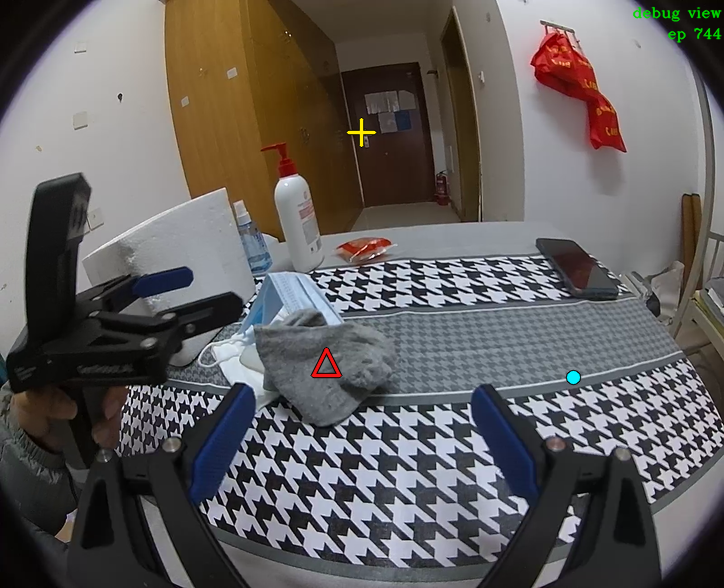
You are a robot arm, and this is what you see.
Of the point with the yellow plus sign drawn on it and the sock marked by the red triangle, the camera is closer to the sock marked by the red triangle.
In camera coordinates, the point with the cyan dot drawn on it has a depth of 0.171 meters.
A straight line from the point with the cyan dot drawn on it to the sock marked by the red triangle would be 0.198 meters long.
